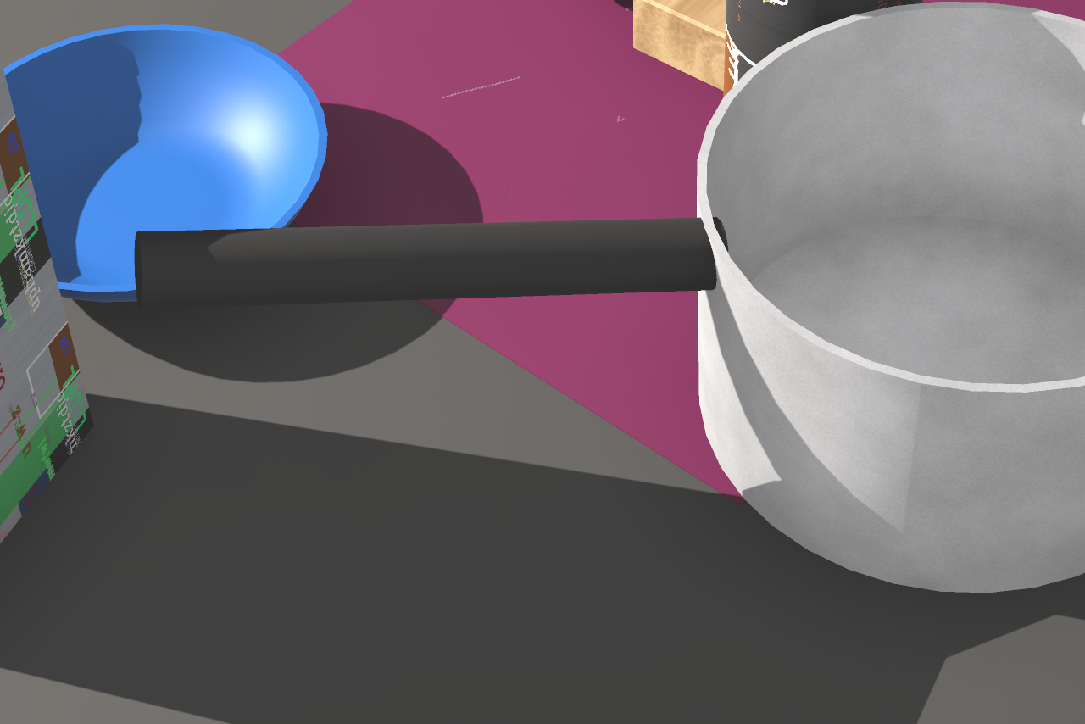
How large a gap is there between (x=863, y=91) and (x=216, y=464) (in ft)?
0.806

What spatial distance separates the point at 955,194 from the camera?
0.838 metres

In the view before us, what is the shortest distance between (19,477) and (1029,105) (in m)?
0.351

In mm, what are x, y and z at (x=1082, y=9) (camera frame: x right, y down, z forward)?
(207, -135, 925)

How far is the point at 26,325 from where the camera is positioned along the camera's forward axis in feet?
2.420

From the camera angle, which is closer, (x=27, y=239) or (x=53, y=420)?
(x=27, y=239)

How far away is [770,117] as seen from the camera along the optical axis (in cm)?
78.2

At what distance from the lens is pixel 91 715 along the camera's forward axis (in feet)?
2.361

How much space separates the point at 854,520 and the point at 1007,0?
0.288m

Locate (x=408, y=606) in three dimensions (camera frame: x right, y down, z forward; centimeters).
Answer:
(-4.1, 7.5, 74.3)

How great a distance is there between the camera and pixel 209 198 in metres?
0.863

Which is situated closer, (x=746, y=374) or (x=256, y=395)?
(x=746, y=374)

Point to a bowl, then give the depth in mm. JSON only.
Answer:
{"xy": [159, 143], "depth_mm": 883}

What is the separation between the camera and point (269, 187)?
858 mm

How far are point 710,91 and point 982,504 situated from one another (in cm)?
24.9

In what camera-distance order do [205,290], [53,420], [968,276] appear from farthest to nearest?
[968,276] → [53,420] → [205,290]

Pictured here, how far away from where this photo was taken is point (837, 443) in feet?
2.321

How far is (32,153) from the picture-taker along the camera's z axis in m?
0.871
